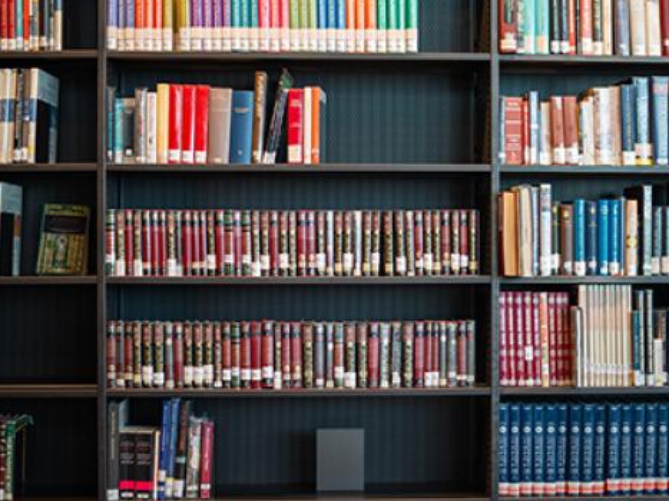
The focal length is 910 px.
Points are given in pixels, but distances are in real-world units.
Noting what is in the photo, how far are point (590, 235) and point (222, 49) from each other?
55.0 inches

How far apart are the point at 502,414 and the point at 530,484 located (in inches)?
10.1

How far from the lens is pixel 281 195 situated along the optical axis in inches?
131

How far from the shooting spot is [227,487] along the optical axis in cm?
330

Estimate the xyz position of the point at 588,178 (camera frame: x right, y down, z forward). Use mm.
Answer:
(932, -266, 3304)

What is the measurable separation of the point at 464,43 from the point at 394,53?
392mm

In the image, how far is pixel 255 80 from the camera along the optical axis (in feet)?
10.2

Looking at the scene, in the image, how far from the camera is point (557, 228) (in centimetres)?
306

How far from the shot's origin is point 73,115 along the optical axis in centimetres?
336

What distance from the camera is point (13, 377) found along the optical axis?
3.36 metres

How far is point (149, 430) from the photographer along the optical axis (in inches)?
122

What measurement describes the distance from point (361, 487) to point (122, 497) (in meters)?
0.81

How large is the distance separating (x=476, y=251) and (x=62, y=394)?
1.46m

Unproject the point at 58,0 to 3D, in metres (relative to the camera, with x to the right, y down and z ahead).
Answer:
(-0.92, -0.84, 3.09)

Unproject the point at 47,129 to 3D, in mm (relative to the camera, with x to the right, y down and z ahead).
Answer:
(-987, -418, 3188)

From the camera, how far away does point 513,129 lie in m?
3.08

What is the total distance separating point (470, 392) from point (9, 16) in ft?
6.56

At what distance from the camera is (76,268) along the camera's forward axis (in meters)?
3.20
